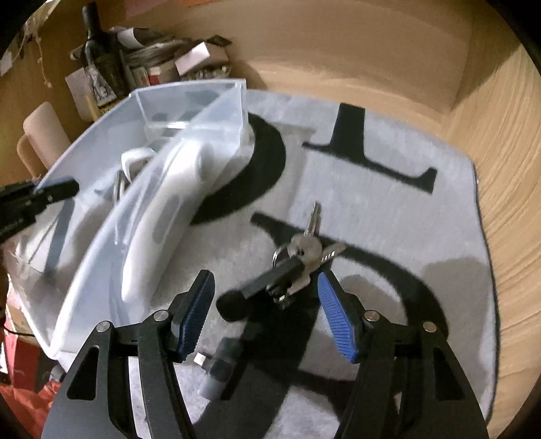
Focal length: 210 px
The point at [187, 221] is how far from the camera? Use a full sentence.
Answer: The distance from the camera to the point at [187, 221] comes out to 16.8 centimeters.
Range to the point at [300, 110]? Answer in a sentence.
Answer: From the viewpoint of this photo, the point at [300, 110] is 26.9 centimeters away.
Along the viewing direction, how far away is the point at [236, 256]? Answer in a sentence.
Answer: The point at [236, 256] lies at roughly 15.3 centimeters from the camera.
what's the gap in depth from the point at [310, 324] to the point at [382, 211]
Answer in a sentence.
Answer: The depth offset of the point at [382, 211] relative to the point at [310, 324] is 4.8 centimeters.
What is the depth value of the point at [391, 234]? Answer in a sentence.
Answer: The point at [391, 234] has a depth from the camera of 15.6 centimeters.
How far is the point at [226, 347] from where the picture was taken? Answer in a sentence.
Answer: In this image, the depth of the point at [226, 347] is roughly 11.3 centimeters.
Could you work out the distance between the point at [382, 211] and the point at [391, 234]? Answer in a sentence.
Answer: A straight line from the point at [382, 211] to the point at [391, 234] would be 2.5 centimeters long.
